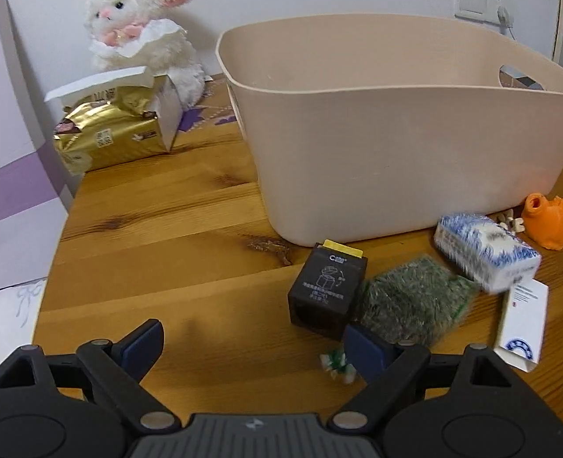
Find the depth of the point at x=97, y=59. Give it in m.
About 0.340 meters.

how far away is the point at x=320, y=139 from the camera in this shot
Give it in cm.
About 15.1 centimeters.

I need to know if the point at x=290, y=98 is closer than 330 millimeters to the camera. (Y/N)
Y.

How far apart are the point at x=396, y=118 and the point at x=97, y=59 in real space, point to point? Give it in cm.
About 39.2 centimeters.

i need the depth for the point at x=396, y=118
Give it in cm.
About 14.4 centimeters.

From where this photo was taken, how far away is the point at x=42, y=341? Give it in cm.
About 18.8 centimeters.

